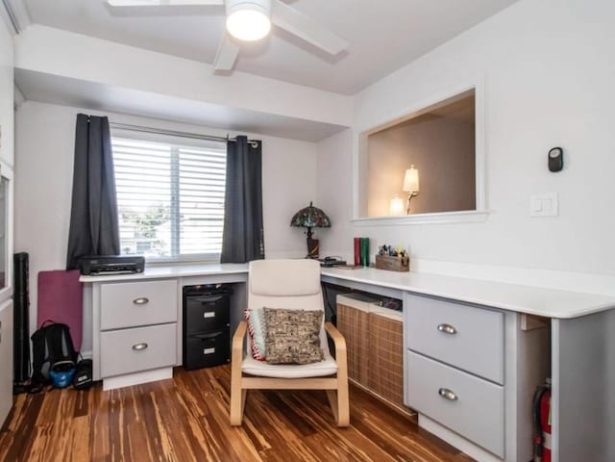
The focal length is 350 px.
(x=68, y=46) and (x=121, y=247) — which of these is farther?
(x=121, y=247)

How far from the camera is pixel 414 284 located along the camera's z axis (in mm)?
2041

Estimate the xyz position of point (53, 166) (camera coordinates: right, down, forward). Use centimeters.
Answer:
(-202, -52, 278)

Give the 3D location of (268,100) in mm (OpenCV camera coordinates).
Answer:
(-332, -1110, 2977)

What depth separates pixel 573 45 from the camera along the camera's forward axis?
5.78 ft

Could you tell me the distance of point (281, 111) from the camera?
3.03 meters

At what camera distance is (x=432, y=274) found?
2.51m

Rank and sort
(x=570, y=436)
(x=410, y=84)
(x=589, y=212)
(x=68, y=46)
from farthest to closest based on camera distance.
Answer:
(x=410, y=84) > (x=68, y=46) > (x=589, y=212) > (x=570, y=436)

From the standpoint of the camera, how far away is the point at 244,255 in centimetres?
341

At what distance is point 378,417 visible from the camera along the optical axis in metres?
2.08

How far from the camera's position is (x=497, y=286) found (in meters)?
1.94

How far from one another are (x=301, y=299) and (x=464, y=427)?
4.00 ft

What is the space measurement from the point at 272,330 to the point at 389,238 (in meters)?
1.34

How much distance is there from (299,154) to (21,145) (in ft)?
7.93

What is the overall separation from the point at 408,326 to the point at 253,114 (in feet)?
6.97

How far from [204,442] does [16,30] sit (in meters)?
2.64

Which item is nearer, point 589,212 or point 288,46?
point 589,212

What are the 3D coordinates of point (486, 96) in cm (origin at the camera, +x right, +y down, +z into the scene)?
(111, -83, 217)

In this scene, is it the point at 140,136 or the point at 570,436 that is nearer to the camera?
the point at 570,436

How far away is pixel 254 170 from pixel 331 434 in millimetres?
2454

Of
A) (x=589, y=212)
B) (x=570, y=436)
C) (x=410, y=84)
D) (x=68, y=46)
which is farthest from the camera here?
(x=410, y=84)

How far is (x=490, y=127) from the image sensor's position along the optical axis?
2.15 m

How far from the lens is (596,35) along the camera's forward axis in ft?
5.51
